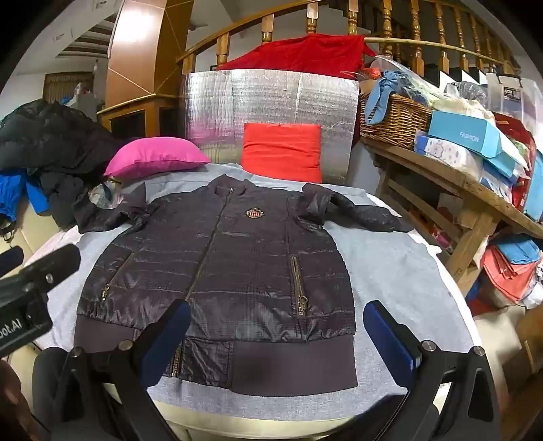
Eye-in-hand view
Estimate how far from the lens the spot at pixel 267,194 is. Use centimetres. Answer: The depth is 62.4 cm.
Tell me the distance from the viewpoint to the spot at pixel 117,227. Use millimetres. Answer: 445 mm.
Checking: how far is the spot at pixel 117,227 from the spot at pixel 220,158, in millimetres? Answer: 768 mm or so.
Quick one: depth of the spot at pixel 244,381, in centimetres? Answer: Close to 19.9 cm.
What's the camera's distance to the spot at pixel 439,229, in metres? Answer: 0.672 m, roughly.
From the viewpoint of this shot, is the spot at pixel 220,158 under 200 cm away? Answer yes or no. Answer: yes
